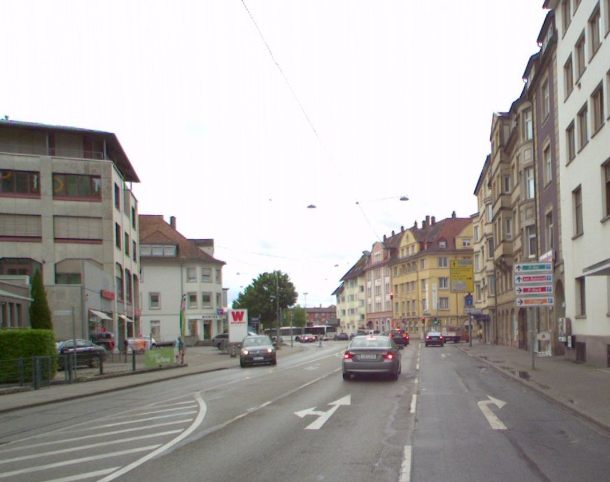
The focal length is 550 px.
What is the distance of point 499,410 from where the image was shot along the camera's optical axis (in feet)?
32.3

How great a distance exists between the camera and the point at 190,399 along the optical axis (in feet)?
46.2

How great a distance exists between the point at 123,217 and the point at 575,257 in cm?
4085

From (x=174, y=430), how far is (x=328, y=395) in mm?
4494

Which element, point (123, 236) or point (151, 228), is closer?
point (123, 236)

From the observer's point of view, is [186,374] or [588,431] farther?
[186,374]

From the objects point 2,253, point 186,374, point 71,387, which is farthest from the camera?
point 2,253

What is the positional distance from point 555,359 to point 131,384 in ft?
54.3

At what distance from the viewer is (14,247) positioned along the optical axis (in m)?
45.2

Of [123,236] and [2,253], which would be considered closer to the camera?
[2,253]

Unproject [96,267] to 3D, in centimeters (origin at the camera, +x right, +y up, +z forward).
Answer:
(-1415, -228, 4566)

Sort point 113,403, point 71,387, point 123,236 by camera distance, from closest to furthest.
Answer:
point 113,403 < point 71,387 < point 123,236

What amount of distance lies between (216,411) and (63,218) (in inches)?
1485

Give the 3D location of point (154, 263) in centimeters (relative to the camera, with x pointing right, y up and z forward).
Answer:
(-1774, -342, 7827)

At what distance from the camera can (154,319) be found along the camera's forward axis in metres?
77.3

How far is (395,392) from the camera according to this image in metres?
13.2

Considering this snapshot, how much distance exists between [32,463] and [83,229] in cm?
4030

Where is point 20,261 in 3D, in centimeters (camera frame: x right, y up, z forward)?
(-1891, -189, 4582)

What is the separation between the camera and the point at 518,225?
3469 cm

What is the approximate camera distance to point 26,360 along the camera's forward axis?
884 inches

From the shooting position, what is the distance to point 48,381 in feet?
71.8

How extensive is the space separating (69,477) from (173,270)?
73186 millimetres

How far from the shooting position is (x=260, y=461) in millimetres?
6719
